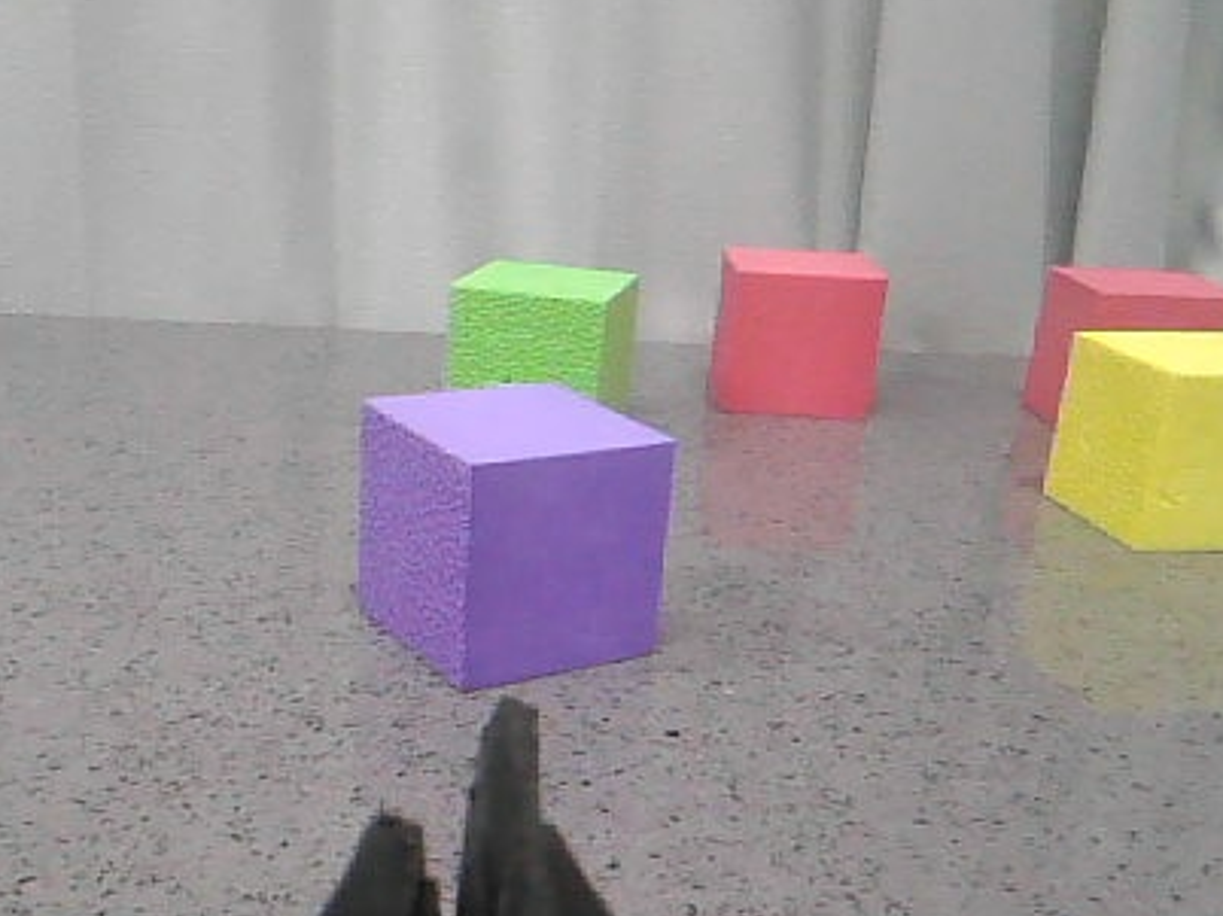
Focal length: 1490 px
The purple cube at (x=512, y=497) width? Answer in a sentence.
It measures about 3.2 inches.
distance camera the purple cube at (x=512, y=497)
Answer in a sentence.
That's 14.0 inches.
